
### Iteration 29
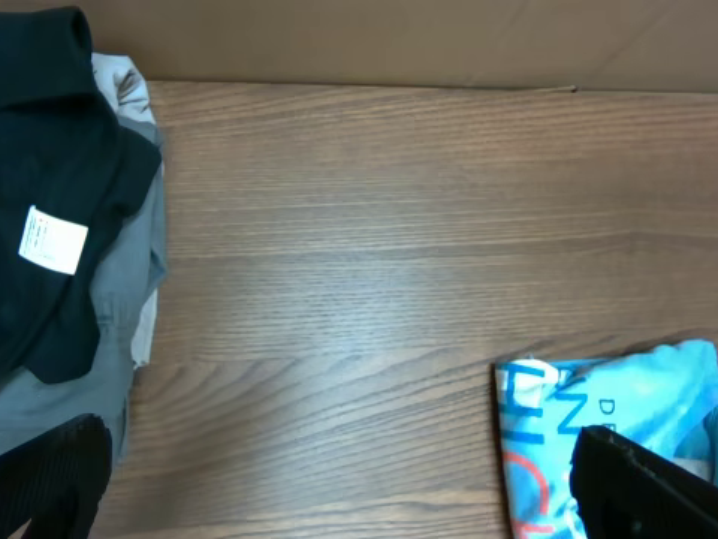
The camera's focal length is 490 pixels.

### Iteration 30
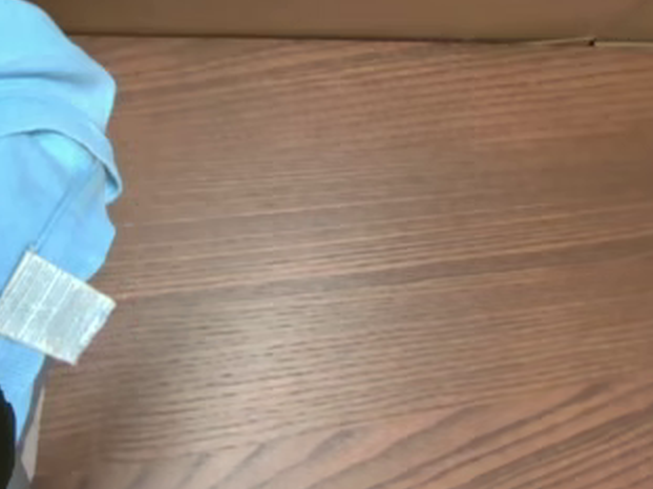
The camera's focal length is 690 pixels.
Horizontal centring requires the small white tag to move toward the right.
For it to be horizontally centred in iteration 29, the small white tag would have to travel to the right.
